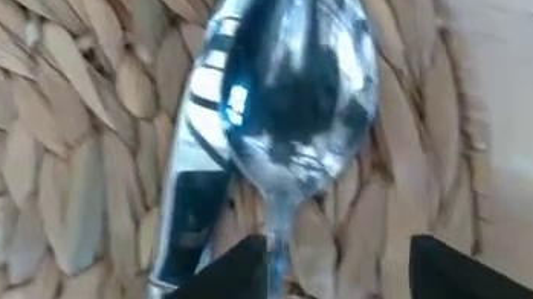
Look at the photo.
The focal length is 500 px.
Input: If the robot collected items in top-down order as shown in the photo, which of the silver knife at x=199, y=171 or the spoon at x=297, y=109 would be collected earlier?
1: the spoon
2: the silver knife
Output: 1
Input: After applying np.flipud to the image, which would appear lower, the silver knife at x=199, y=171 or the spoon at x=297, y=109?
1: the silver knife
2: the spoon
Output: 2
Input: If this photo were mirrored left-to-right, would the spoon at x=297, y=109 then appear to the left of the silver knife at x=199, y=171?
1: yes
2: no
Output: 1
